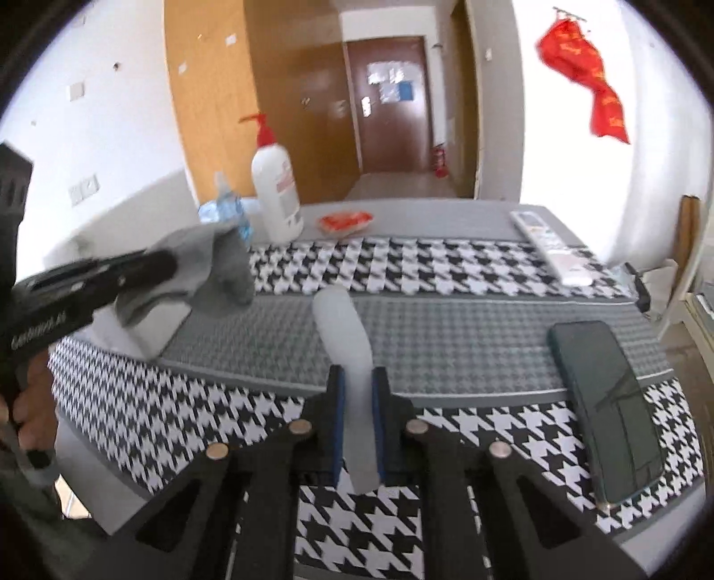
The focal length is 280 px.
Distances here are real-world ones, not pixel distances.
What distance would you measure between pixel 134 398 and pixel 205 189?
5.342ft

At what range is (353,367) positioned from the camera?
0.400ft

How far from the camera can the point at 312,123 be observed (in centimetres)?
176.3

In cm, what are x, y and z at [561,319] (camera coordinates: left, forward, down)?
(-19.7, 21.0, 1.5)

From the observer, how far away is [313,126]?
180.1cm

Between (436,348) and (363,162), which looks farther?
(363,162)

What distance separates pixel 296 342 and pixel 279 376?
0.037 m

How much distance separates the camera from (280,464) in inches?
2.40

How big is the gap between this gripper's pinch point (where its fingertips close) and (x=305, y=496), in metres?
0.086

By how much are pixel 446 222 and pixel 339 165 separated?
254.6cm

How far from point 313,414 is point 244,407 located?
0.129 meters

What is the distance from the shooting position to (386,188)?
293.8cm

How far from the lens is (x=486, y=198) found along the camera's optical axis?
164.5 centimetres

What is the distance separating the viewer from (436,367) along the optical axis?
19.7 centimetres

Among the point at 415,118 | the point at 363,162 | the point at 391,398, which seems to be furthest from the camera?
the point at 363,162

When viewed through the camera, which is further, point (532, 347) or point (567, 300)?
point (567, 300)

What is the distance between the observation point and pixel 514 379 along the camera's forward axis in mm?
175

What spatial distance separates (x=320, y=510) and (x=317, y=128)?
2354 millimetres

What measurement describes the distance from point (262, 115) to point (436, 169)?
3.462m

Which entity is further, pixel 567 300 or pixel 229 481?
pixel 567 300

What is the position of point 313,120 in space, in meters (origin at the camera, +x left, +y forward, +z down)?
(0.343, 1.797, -1.448)

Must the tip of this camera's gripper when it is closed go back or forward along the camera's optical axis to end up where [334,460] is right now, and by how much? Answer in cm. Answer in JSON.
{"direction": "back", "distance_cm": 6.0}

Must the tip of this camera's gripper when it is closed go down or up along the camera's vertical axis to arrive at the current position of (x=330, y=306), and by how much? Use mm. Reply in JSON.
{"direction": "up", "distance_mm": 35}

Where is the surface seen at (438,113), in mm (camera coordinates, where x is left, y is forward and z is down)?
(-1054, 2821, -2467)

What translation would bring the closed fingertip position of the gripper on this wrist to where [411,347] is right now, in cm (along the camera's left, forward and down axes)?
(-4.3, 8.6, -0.1)

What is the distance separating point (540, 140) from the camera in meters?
0.852

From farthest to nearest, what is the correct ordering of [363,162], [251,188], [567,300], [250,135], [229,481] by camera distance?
[363,162] → [251,188] → [250,135] → [567,300] → [229,481]
